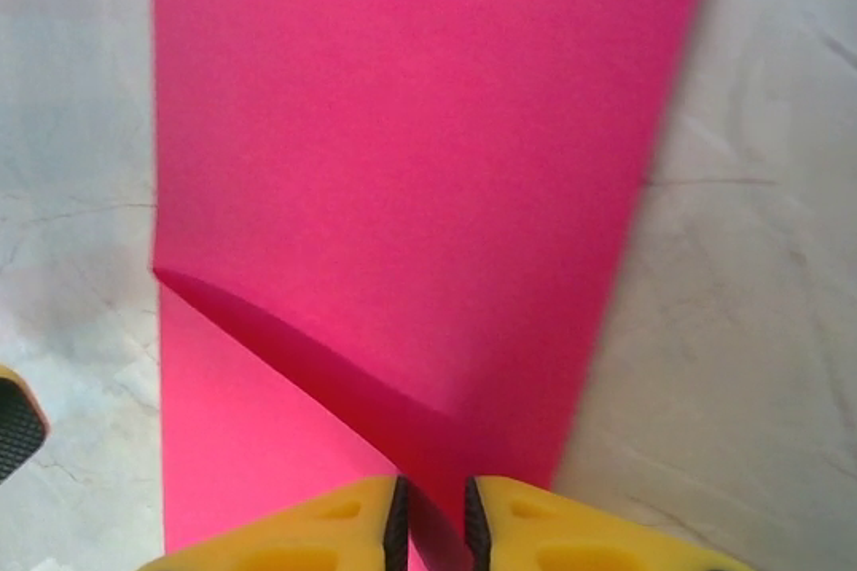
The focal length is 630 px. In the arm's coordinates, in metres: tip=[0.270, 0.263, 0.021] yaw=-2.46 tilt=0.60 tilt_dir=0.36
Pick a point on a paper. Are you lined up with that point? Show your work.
Paper: pixel (403, 126)
Spot straight below the gripper: (467, 476)
Offset right in the image ≈ -0.011 m
Offset up in the image ≈ 0.055 m
Image right, in the arm's axes = (cos(yaw), sin(yaw)) = (cos(-2.46), sin(-2.46)) = (-0.777, -0.630)
Image up, in the arm's axes = (-sin(yaw), cos(yaw)) = (0.630, -0.777)
Move = offset right × image right + offset up × image up = -0.011 × (-0.777, -0.630) + 0.055 × (0.630, -0.777) = (0.043, -0.036) m
Goal = tip + move = (0.270, 0.263) + (0.043, -0.036) = (0.313, 0.227) m
Distance to move = √(0.043² + (-0.036)²) = 0.056 m
Lined up (within 0.02 m)? 0.056 ≥ 0.02, so no
